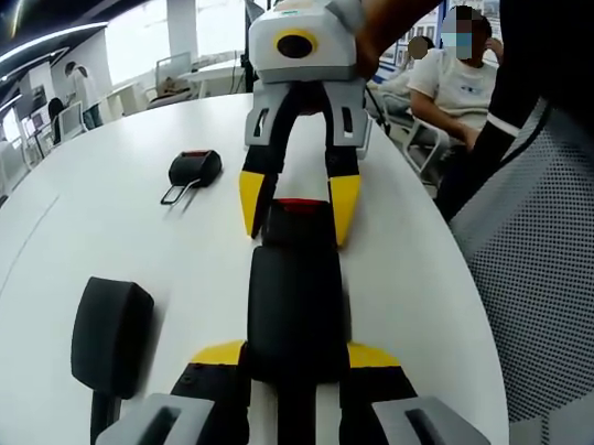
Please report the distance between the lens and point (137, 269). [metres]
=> 0.156 m
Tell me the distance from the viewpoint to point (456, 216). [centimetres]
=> 19.8 cm
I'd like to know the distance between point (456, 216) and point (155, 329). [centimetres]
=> 27.8 cm
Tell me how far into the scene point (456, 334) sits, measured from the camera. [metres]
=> 0.121 m
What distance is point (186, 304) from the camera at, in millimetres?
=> 138 mm
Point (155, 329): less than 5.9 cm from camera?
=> No
